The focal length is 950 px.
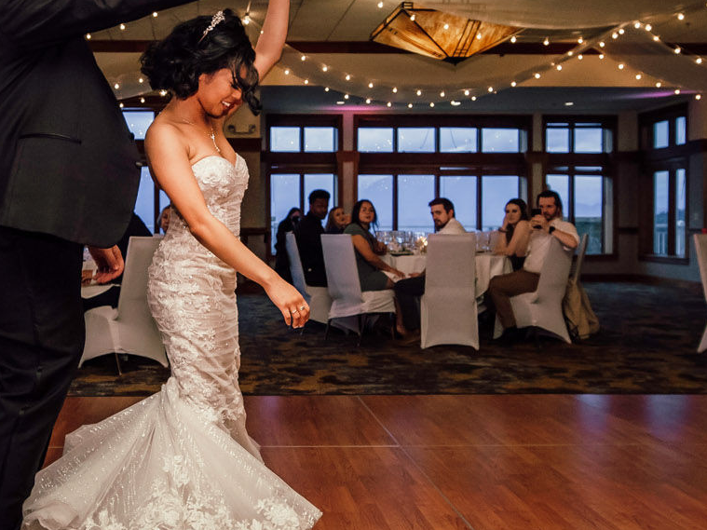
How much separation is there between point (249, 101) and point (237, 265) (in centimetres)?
41

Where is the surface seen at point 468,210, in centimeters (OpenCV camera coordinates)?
(204, -99, 1708)

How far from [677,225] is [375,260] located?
999 centimetres

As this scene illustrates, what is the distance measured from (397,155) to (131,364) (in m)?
11.0

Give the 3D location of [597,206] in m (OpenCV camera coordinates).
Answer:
(4.46, -1.10, 17.56)

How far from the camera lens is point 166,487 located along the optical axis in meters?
2.14

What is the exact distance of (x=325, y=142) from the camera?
1659 centimetres

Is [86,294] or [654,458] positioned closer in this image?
[654,458]

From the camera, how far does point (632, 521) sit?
9.96 feet

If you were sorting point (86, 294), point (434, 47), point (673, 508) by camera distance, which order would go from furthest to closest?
point (434, 47)
point (86, 294)
point (673, 508)

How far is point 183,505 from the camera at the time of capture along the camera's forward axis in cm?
213

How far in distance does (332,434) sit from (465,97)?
979cm

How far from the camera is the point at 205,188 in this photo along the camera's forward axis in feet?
7.50

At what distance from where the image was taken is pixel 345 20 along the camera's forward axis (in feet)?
37.9

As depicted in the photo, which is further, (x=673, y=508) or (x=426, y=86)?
(x=426, y=86)

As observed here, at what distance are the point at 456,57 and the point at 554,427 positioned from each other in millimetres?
5286

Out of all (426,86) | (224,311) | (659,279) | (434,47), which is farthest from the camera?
(659,279)

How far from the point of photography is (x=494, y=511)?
3.11 m

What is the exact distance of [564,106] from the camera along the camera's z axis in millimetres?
16099

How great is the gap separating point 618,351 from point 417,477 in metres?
4.18

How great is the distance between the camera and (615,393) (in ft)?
17.7

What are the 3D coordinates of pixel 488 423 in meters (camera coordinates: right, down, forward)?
(0.63, 0.73, 4.54)

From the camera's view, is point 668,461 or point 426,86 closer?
point 668,461
